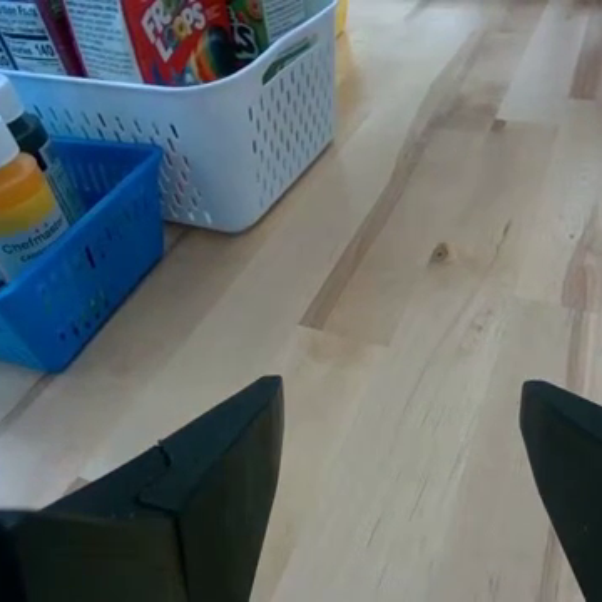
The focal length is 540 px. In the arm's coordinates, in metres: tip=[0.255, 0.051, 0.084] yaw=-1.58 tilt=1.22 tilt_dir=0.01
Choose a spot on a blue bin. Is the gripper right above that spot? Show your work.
Blue bin: at (27, 325)
Going straight down, the gripper lands at: (399, 582)
Offset right in the image ~ -0.138 m
Offset up in the image ~ 0.082 m
Image right, in the arm's axes = (cos(yaw), sin(yaw)) = (cos(-1.58), sin(-1.58)) = (-0.009, -1.000)
Image up, in the arm's axes = (-sin(yaw), cos(yaw)) = (1.000, -0.009)
Move = offset right * image right + offset up * image up = -0.138 * (-0.009, -1.000) + 0.082 * (1.000, -0.009) = (0.083, 0.137) m
Target = tip + move = (0.255, 0.051) + (0.083, 0.137) = (0.338, 0.188) m
Distance to move = sqrt(0.083**2 + 0.137**2) = 0.160 m
Lined up (within 0.02 m)? 0.160 >= 0.02, so no
